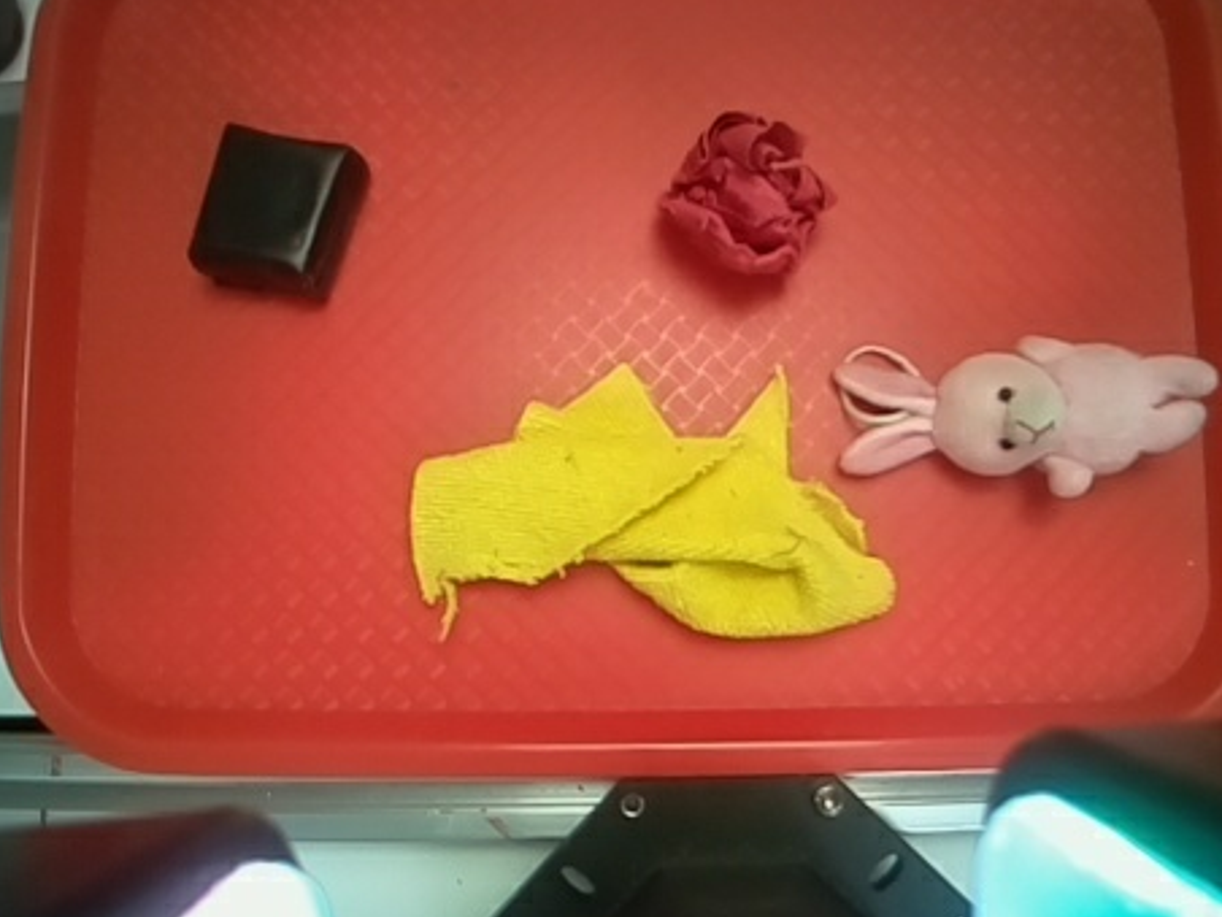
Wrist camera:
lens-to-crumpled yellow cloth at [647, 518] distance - 0.266 meters
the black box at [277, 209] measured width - 0.044 meters
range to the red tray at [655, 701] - 0.280 meters
